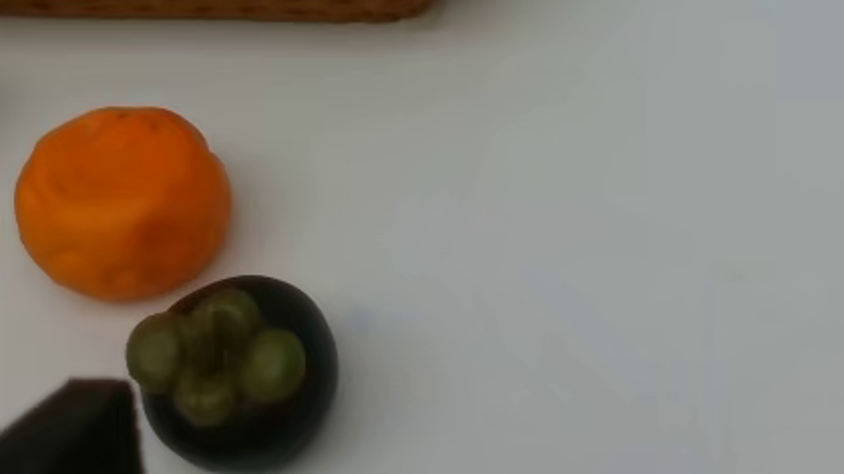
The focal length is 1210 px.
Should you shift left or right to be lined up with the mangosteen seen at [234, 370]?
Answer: Left, no doubt.
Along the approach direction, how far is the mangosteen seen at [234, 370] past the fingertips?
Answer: It's 22.0 cm.
